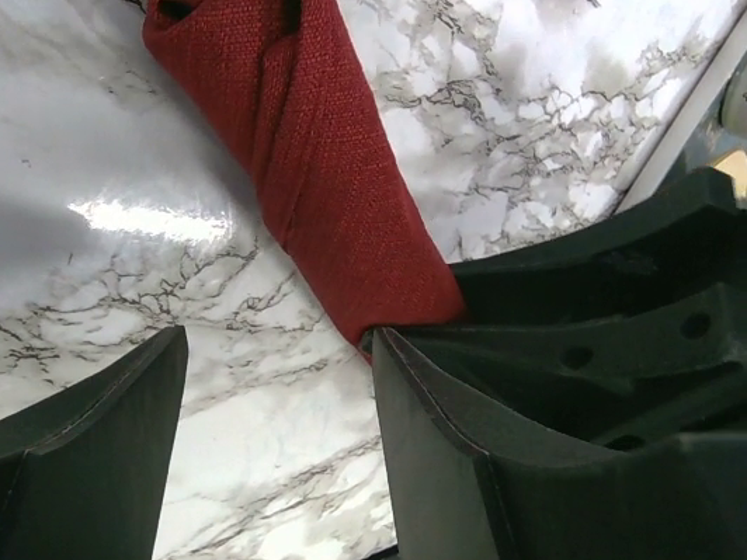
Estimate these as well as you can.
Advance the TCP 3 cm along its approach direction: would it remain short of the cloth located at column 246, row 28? yes
